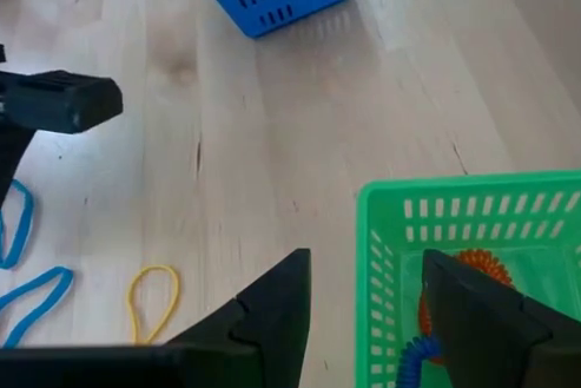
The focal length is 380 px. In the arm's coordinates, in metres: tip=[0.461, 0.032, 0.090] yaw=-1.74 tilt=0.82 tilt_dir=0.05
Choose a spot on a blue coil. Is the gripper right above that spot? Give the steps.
Blue coil: pixel (422, 349)
Spot straight below the gripper: (397, 312)
Error right in the picture ≈ 0.010 m
Error up in the picture ≈ -0.019 m
Picture right, in the arm's axes = (cos(yaw), sin(yaw)) = (cos(-1.74), sin(-1.74)) = (-0.168, -0.986)
Picture up, in the arm's axes = (-sin(yaw), cos(yaw)) = (0.986, -0.168)
Move = error right × picture right + error up × picture up = 0.010 × (-0.168, -0.986) + (-0.019) × (0.986, -0.168) = (-0.020, -0.007) m
New position = tip + move = (0.461, 0.032) + (-0.020, -0.007) = (0.441, 0.025) m
Distance to move = √((-0.020)² + (-0.007)²) = 0.021 m
Lined up (within 0.02 m)? 0.021 ≥ 0.02, so no
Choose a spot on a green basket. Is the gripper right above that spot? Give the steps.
Green basket: pixel (568, 225)
Spot straight below the gripper: (397, 312)
Error right in the picture ≈ 0.082 m
Error up in the picture ≈ 0.035 m
Picture right, in the arm's axes = (cos(yaw), sin(yaw)) = (cos(-1.74), sin(-1.74)) = (-0.168, -0.986)
Picture up, in the arm's axes = (-sin(yaw), cos(yaw)) = (0.986, -0.168)
Move = error right × picture right + error up × picture up = 0.082 × (-0.168, -0.986) + 0.035 × (0.986, -0.168) = (0.021, -0.087) m
New position = tip + move = (0.461, 0.032) + (0.021, -0.087) = (0.482, -0.055) m
Distance to move = √(0.021² + (-0.087)²) = 0.089 m
Lined up (within 0.02 m)? 0.089 ≥ 0.02, so no
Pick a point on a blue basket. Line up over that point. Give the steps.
Blue basket: pixel (262, 10)
Spot straight below the gripper: (397, 312)
Error right in the picture ≈ -0.083 m
Error up in the picture ≈ 0.210 m
Picture right, in the arm's axes = (cos(yaw), sin(yaw)) = (cos(-1.74), sin(-1.74)) = (-0.168, -0.986)
Picture up, in the arm's axes = (-sin(yaw), cos(yaw)) = (0.986, -0.168)
Move = error right × picture right + error up × picture up = -0.083 × (-0.168, -0.986) + 0.210 × (0.986, -0.168) = (0.221, 0.047) m
New position = tip + move = (0.461, 0.032) + (0.221, 0.047) = (0.682, 0.079) m
Distance to move = √(0.221² + 0.047²) = 0.226 m
Already lined up (within 0.02 m)? 0.226 ≥ 0.02, so no
